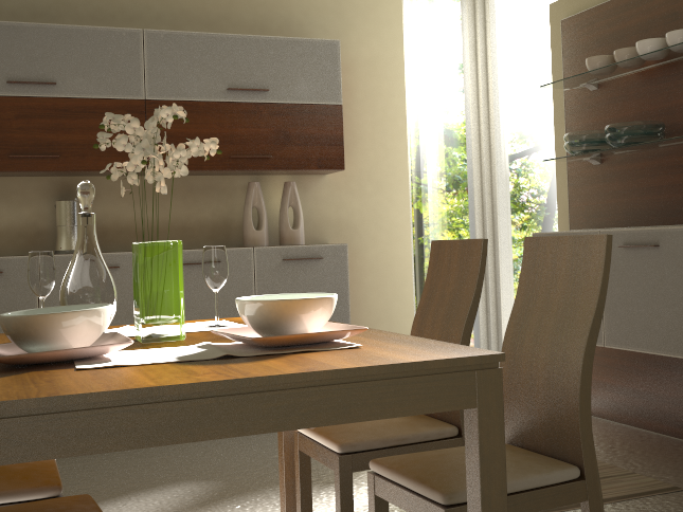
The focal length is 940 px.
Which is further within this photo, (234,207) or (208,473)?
(234,207)

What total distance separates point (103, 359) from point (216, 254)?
0.72 meters

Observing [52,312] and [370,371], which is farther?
[52,312]

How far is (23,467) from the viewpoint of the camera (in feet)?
8.04

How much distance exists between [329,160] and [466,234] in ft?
4.32

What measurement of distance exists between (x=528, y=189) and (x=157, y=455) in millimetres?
2831

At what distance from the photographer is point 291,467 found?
3.10 m

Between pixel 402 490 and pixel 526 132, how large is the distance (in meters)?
4.14

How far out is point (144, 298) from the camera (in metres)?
2.36

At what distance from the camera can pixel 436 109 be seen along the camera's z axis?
6.34 meters

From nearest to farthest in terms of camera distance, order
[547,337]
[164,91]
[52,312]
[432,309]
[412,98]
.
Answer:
[52,312] < [547,337] < [432,309] < [164,91] < [412,98]

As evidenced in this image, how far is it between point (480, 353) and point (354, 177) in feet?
13.9

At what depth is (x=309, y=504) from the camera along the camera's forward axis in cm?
294

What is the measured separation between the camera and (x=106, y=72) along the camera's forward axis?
16.9 ft

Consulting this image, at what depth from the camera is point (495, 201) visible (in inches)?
251

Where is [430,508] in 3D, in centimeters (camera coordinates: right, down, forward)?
(20, 56, 209)

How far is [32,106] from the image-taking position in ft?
16.5

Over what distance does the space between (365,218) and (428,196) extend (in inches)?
21.2

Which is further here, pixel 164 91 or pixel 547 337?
pixel 164 91

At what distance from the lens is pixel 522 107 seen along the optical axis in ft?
19.8

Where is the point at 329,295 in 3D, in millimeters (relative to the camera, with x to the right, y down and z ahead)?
(-25, 88, 2111)

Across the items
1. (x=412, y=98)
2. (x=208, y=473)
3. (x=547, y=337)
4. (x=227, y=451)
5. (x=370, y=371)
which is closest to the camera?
(x=370, y=371)

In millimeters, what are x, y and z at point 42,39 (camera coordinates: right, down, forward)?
(-1575, -1146, 5034)
